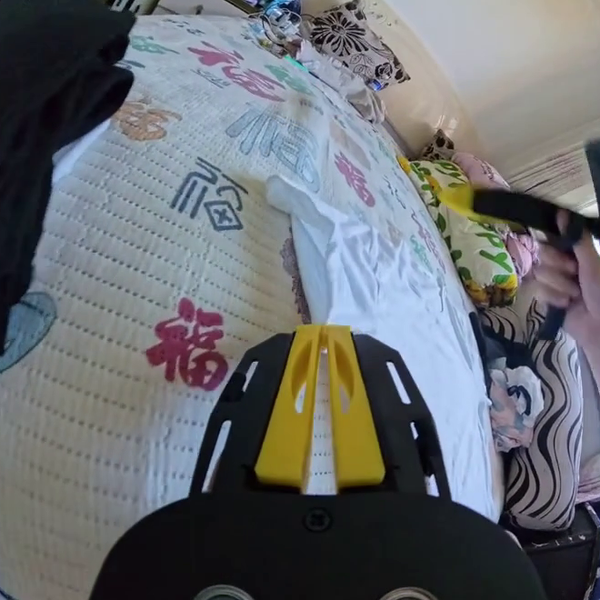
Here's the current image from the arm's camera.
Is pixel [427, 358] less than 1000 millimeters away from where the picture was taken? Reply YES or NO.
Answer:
YES
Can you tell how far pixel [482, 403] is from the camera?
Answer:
611 millimeters
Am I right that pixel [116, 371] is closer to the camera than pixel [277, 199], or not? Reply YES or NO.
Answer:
YES
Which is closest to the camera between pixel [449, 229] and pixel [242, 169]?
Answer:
Pixel [242, 169]
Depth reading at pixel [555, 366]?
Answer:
770 millimeters
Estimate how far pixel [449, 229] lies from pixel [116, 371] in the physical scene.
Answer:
1605 millimeters
